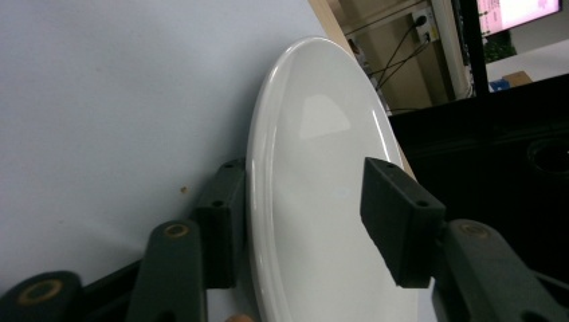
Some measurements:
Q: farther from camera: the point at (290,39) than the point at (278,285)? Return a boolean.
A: true
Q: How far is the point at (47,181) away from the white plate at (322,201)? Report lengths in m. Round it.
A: 0.12
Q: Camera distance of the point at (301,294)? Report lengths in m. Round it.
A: 0.11
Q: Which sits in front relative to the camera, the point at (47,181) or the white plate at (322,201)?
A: point at (47,181)
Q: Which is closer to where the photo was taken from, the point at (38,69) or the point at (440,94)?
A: point at (38,69)
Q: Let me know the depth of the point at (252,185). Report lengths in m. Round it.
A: 0.08
